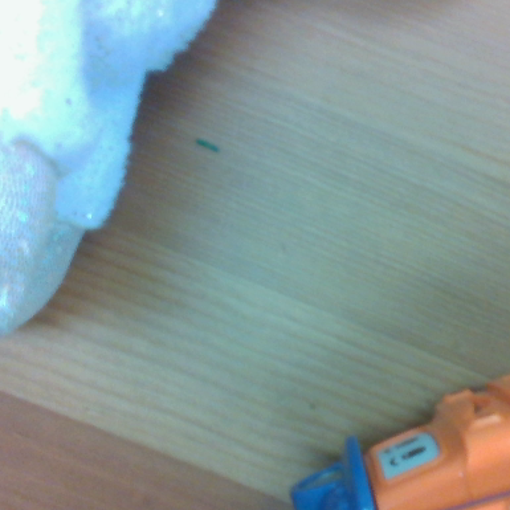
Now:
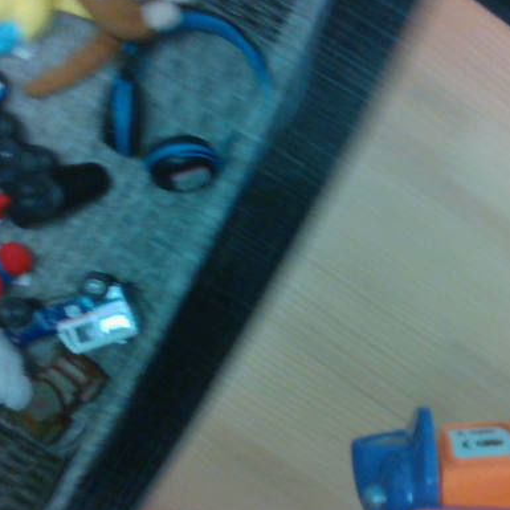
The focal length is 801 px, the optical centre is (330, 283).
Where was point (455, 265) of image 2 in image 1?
out of view
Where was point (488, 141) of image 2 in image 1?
out of view
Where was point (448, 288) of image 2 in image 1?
out of view
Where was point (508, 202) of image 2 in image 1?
out of view
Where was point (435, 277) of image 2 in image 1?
out of view
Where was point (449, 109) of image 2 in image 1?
out of view
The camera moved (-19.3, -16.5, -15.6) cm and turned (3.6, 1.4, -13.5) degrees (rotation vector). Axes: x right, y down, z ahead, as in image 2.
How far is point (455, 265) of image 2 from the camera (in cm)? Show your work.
Same point in image 1: out of view, so can't triangulate
Depth by eye ≈ 30.7 cm
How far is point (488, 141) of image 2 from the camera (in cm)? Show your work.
Same point in image 1: out of view, so can't triangulate
Depth by eye ≈ 30.7 cm
